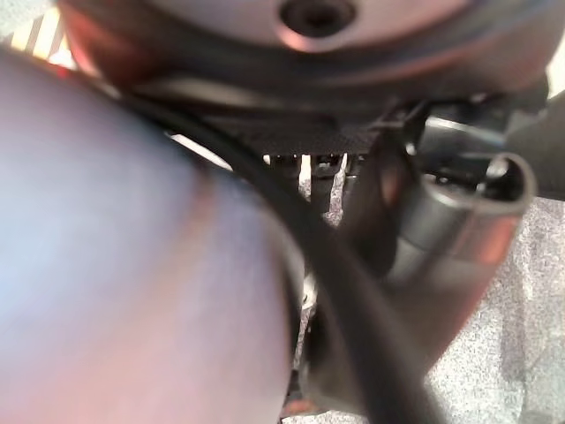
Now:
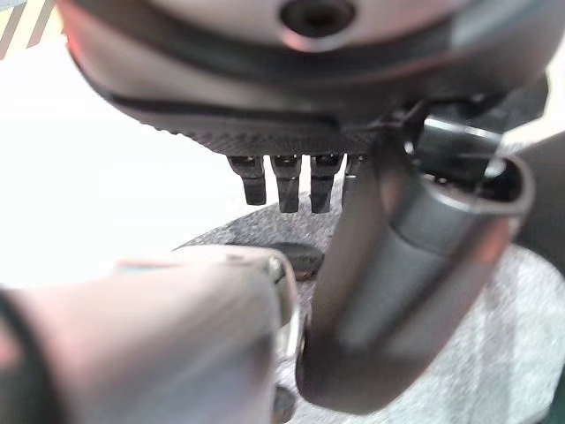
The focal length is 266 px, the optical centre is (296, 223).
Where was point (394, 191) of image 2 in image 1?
on the gripper
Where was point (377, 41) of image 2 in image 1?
on the gripper
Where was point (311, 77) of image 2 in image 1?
on the gripper
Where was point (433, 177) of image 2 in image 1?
on the gripper
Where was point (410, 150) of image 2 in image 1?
on the gripper
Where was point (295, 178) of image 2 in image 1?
on the gripper
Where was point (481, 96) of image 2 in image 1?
on the gripper
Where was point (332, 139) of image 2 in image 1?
on the gripper
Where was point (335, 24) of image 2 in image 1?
on the gripper
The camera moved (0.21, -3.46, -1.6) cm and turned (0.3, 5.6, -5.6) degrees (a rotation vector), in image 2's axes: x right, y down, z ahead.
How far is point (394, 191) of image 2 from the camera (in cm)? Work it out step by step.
Same point in image 1: it moves with the camera, so can't triangulate
Depth by eye ≈ 6.0 cm
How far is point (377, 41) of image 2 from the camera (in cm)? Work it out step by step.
Same point in image 1: it moves with the camera, so can't triangulate
Depth by eye ≈ 4.6 cm
